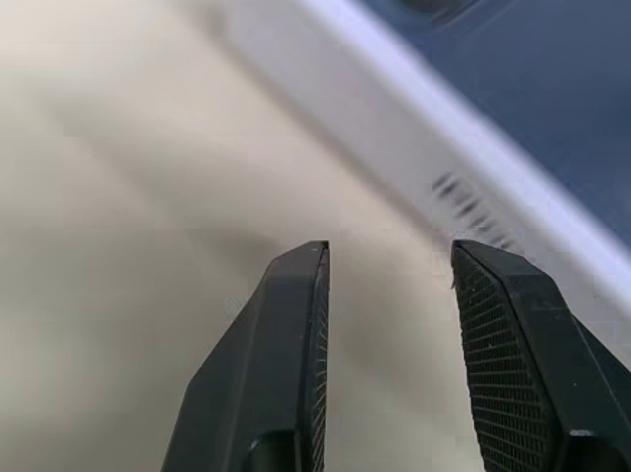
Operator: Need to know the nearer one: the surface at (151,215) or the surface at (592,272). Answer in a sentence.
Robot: The surface at (592,272) is nearer.
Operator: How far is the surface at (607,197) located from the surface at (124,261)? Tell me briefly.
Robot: Somewhere around 3.7 inches.
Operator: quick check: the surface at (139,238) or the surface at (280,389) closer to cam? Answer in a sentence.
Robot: That would be the surface at (280,389).
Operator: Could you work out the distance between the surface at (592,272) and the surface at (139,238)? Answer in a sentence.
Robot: That's roughly 3.5 inches.
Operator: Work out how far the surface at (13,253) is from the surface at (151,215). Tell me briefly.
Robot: 1.1 inches or so.
